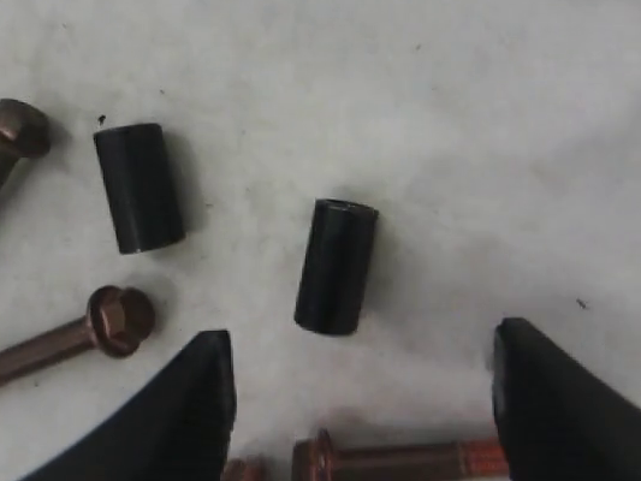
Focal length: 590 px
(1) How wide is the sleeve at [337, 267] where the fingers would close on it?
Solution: 1.7 cm
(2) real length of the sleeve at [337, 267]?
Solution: 3.5 cm
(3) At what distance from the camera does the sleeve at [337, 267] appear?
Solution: 15.0 cm
